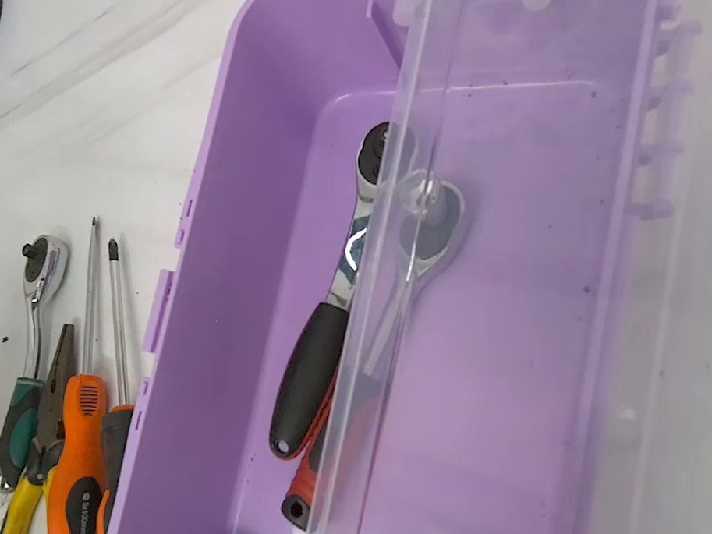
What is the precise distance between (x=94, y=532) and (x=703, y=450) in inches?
10.62

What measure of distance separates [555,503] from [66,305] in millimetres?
303

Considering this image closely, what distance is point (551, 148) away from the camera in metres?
0.229

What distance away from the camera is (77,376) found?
11.23 inches

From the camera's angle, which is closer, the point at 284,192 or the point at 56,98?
the point at 284,192

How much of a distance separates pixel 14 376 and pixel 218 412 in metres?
0.200

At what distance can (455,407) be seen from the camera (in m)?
0.217

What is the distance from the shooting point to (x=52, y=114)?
15.14 inches

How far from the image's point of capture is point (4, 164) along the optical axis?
1.301ft

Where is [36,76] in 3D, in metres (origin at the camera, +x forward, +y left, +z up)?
(0.405, 0.252, 0.139)

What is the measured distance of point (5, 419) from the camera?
304mm

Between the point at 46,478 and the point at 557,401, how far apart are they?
0.914 ft

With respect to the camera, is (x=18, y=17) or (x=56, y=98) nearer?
(x=56, y=98)

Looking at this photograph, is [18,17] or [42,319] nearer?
[42,319]

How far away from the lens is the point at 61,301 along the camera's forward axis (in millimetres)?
332

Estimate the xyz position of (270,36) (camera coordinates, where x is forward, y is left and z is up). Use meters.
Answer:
(0.237, 0.039, 0.094)

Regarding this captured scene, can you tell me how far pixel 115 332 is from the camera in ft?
0.970

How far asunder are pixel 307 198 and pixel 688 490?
19.5 cm

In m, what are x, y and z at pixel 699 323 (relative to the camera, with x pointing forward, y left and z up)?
(0.193, -0.119, -0.019)

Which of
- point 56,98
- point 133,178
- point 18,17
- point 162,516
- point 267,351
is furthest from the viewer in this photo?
point 18,17

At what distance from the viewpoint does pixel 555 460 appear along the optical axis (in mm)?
197

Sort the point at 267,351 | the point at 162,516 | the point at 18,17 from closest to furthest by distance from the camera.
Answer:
1. the point at 162,516
2. the point at 267,351
3. the point at 18,17

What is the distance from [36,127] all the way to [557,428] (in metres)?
0.402
